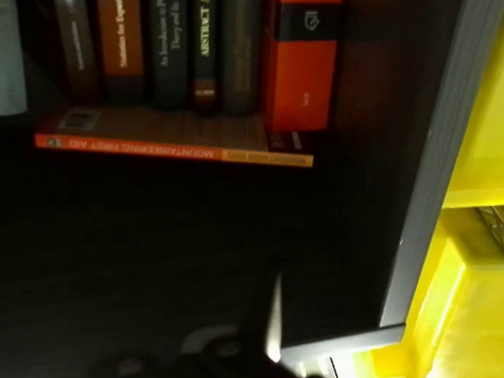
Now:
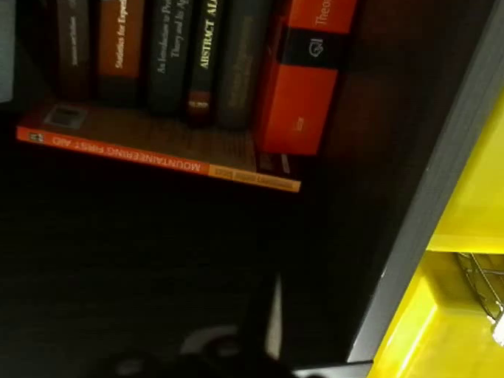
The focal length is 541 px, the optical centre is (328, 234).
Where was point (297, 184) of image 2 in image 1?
[310, 158]
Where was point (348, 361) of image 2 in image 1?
[380, 326]
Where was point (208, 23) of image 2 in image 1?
[203, 10]
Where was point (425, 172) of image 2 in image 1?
[430, 127]
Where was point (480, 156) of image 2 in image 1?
[487, 106]
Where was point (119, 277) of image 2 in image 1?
[151, 269]
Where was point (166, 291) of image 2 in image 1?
[196, 277]
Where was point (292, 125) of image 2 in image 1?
[298, 101]
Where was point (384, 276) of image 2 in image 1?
[403, 237]
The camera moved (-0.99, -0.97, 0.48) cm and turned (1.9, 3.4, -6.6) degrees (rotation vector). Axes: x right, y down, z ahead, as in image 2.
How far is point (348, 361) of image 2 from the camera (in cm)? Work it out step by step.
In image 1: (380, 326)
Lens distortion: small
Corrected for the turn = (380, 326) rotated by (-1.9, -3.4, 6.6) degrees = (336, 348)
Parallax in y = 348 − 361 = -13 px
Pixels from centre = 348 − 234 = 114 px
Depth = (focal length × move down − pixels from centre × move ahead) ÷ parallax = (541 × (-0.97) − 114 × 0.48) ÷ (-13) = (-524.77 − 54.72) ÷ (-13) = -579.49 ÷ (-13) = 44.6 cm
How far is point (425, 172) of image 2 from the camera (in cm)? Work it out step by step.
In image 1: (430, 127)
Lens distortion: small
Corrected for the turn = (430, 127) rotated by (-1.9, -3.4, 6.6) degrees = (407, 157)
Parallax in x = 407 − 425 = -18 px
Pixels from centre = 407 − 328 = 79 px
Depth = (focal length × move right − pixels from centre × move ahead) ÷ parallax = (541 × (-0.99) − 79 × 0.48) ÷ (-18) = (-535.59 − 37.92) ÷ (-18) = -573.51 ÷ (-18) = 31.9 cm
